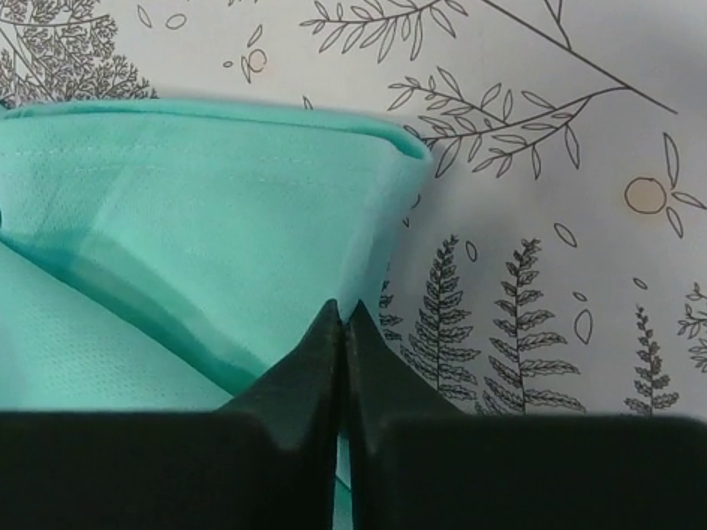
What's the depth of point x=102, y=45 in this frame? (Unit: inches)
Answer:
Depth: 7 inches.
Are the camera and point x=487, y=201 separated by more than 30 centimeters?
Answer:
No
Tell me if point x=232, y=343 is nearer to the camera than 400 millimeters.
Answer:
Yes
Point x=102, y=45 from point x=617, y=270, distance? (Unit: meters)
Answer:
My estimate is 0.16 meters.
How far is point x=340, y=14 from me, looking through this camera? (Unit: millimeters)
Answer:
Looks like 148 millimeters.
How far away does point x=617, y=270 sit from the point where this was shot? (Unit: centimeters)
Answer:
14 centimeters or so.
